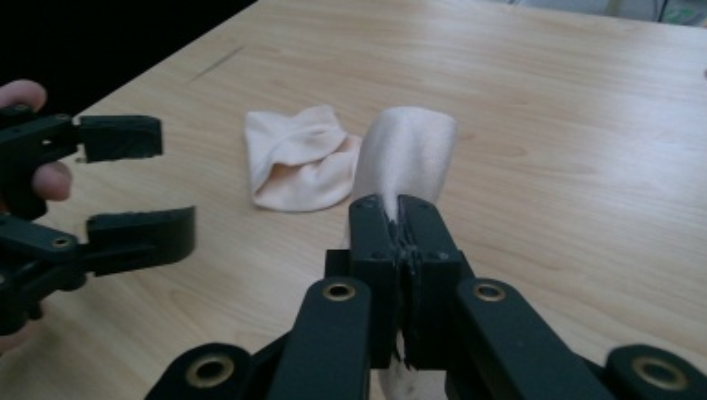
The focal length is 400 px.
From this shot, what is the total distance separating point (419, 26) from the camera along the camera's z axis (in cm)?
46.0

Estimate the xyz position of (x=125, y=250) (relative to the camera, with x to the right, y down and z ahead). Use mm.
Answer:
(-89, 20, 157)

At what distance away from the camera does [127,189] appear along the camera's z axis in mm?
331

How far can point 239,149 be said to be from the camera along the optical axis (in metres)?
0.349

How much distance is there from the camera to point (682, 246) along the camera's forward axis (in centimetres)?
23.6

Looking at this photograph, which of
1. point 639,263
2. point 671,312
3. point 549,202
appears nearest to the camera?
point 671,312

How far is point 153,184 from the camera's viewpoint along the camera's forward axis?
33.2 centimetres

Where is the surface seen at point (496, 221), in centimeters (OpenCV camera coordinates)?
(9.6, 1.4, 26.5)

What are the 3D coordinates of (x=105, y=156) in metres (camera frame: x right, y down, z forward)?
(-0.140, -0.024, 0.226)

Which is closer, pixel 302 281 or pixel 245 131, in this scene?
pixel 302 281

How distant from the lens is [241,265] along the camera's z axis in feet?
0.873

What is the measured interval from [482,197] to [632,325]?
115mm

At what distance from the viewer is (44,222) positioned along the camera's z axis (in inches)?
12.49

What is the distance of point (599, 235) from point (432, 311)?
8.75 inches

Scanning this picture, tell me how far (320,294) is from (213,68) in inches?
17.42

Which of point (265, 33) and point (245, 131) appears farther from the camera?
point (265, 33)

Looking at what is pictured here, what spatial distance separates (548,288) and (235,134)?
28.0 centimetres

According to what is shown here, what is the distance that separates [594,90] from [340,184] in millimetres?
239

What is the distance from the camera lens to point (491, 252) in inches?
9.82

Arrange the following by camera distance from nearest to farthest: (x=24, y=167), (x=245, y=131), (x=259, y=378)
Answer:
(x=259, y=378) → (x=24, y=167) → (x=245, y=131)

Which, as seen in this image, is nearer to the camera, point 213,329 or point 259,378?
point 259,378

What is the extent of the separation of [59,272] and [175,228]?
0.041 meters

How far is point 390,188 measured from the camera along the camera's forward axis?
0.108 meters
